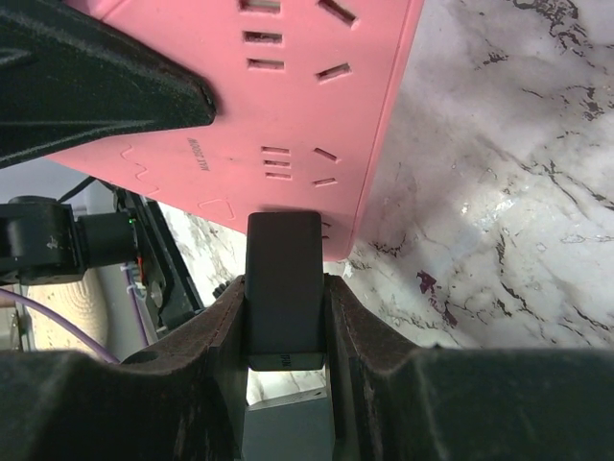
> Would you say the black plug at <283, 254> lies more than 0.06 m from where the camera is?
yes
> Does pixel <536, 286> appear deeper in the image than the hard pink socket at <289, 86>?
yes
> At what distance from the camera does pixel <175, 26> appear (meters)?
The distance between the lens and pixel <175, 26> is 0.072 m.
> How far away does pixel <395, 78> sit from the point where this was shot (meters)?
Along the camera's viewing axis, pixel <395, 78> is 0.077 m out.
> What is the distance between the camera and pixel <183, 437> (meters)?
The picture puts pixel <183, 437> at a depth of 0.065 m.
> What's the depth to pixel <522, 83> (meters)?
The distance from the camera to pixel <522, 83> is 0.118 m.
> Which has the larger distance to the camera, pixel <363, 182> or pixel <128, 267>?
Checking pixel <363, 182> against pixel <128, 267>, the farther from the camera turns out to be pixel <128, 267>.
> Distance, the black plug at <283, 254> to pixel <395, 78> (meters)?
The distance from the black plug at <283, 254> to pixel <395, 78> is 0.067 m.
